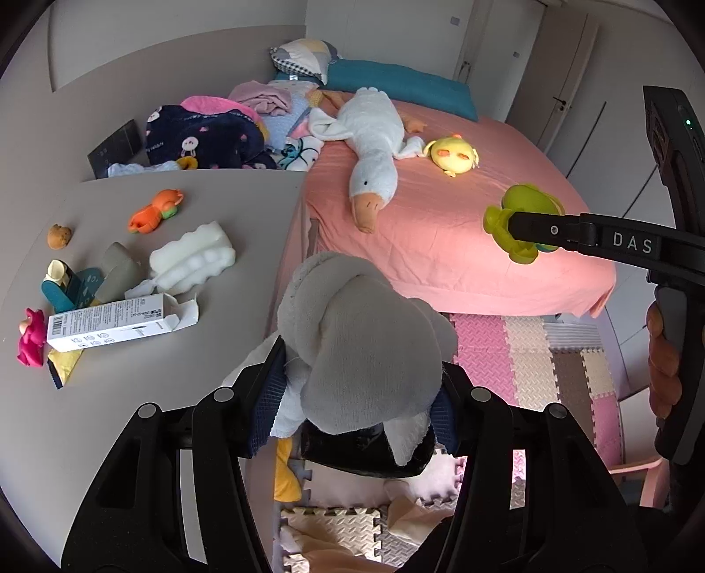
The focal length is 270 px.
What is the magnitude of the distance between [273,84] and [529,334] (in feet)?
6.242

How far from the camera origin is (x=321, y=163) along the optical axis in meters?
0.844

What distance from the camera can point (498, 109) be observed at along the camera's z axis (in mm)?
3106

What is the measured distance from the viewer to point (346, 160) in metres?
0.880

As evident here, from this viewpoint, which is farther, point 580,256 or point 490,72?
point 490,72

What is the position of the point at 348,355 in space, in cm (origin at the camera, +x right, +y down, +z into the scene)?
(-0.2, 2.2, 8.0)

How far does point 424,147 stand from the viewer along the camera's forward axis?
3.311ft

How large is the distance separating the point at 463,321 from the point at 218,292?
108.5 centimetres

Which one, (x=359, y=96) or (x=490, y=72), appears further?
(x=490, y=72)

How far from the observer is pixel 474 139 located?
4.204 feet

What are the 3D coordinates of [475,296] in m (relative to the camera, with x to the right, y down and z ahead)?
(0.480, 0.062, 1.004)

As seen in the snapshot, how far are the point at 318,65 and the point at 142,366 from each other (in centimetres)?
178.3

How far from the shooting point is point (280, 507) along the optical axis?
2.027 feet

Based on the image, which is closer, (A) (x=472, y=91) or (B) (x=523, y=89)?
(B) (x=523, y=89)

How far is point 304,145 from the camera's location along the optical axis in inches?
31.45

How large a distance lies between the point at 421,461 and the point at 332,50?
2.330 meters

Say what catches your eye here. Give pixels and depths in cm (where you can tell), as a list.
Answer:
- white goose plush (375, 149): 79.7 cm
- torn white carton (115, 324)
- yellow plush (454, 154): 91.6 cm
- orange toy (154, 209): 24.5 cm
- teal box (71, 287)
- pink bed (440, 220): 79.5 cm

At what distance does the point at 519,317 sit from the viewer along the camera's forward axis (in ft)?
3.834
